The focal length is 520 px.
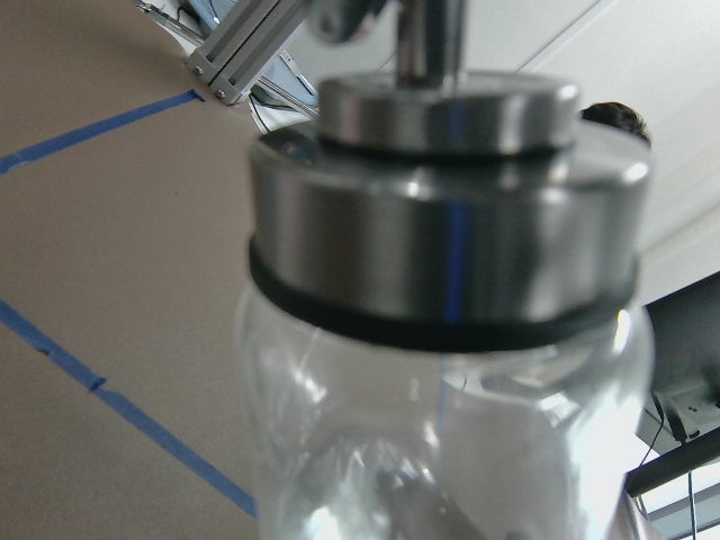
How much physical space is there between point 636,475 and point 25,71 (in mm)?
983

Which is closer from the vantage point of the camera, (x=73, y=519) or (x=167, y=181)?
(x=73, y=519)

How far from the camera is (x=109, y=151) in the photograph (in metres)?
0.39

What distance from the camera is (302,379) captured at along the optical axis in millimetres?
307

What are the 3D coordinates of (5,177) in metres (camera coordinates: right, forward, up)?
(-0.211, 0.307, 0.054)

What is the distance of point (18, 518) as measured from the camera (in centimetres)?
21.2

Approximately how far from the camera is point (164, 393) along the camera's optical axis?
301 millimetres

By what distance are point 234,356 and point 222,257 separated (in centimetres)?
9.3

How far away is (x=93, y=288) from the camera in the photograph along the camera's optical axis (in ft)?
1.01

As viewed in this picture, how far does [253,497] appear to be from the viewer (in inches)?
11.90

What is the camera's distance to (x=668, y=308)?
0.74 metres

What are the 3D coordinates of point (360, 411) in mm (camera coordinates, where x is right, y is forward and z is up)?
(0, 278, -76)

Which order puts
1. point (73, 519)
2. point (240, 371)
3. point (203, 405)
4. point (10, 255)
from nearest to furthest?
point (73, 519) → point (10, 255) → point (203, 405) → point (240, 371)

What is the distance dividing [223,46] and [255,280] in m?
0.30

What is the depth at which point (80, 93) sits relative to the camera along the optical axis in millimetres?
407

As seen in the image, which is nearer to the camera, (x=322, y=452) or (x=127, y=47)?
(x=322, y=452)

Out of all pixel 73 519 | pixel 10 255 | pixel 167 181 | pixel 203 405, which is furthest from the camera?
pixel 167 181

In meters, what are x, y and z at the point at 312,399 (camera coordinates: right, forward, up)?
(-0.028, 0.294, -0.074)

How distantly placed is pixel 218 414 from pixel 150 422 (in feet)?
0.15

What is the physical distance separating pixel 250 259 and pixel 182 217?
0.07 meters

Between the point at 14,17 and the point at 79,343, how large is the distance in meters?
0.29

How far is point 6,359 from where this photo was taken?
0.807ft

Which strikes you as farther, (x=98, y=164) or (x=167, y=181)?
(x=167, y=181)
